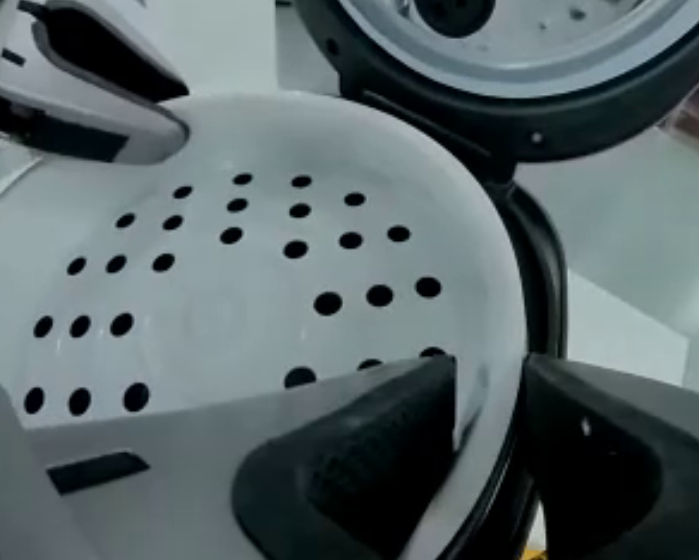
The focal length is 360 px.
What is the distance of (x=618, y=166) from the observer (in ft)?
4.283

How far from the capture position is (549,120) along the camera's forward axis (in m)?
0.127

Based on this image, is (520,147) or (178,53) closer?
(520,147)

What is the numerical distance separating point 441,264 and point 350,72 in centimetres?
13.3

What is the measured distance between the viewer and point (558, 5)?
9.8 centimetres

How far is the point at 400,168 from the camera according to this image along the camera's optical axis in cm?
15.5

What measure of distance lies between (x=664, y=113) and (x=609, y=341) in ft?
0.972

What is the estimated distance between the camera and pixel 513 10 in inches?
4.48

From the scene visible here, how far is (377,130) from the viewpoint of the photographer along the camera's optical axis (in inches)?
6.14

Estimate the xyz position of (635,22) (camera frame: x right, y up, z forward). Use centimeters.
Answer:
(9.8, 9.2, 7.9)

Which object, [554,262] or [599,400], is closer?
[599,400]

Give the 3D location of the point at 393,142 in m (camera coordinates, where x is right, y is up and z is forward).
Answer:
(0.017, 0.060, 0.153)

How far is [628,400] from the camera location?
6.8cm

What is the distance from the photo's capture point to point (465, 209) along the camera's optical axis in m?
0.136

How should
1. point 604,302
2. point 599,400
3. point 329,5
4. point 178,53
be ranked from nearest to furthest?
point 599,400 < point 329,5 < point 604,302 < point 178,53

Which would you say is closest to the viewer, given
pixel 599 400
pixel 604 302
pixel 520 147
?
pixel 599 400

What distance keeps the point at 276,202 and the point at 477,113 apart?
110 millimetres

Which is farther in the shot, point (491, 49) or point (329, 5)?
point (329, 5)

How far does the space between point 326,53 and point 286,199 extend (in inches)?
3.83

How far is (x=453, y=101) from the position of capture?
0.525ft

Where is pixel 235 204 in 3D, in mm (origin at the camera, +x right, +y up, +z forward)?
(-59, 36, 192)

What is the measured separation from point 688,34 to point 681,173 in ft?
6.476
